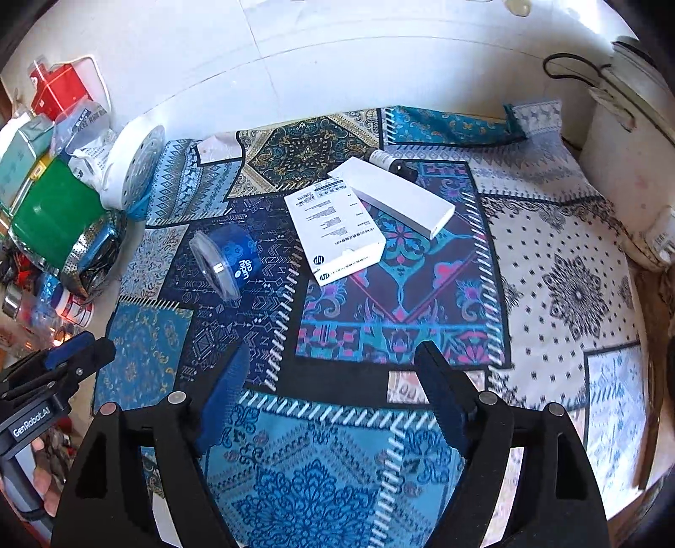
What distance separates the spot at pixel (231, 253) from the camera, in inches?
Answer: 9.2 inches
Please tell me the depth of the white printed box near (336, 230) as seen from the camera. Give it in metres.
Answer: 0.247 metres
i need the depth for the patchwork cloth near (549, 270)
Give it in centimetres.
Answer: 20.8 centimetres
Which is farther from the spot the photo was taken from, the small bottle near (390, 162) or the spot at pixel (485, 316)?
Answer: the small bottle near (390, 162)
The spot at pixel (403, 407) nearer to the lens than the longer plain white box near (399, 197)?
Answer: yes
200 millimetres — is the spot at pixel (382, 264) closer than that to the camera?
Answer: no
